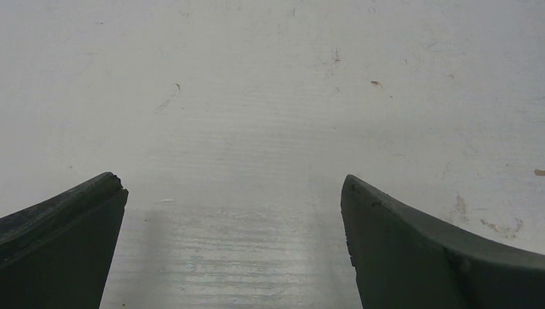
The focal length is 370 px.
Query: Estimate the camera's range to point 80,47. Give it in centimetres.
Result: Depth: 21.7 centimetres.
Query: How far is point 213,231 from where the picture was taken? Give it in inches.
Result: 7.1 inches or so.
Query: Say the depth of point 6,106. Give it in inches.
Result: Looks like 7.8 inches.
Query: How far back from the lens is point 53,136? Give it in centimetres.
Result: Roughly 19.2 centimetres.
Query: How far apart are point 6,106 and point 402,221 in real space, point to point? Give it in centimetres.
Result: About 21.6 centimetres, straight-line.
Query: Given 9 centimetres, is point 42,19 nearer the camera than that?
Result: no
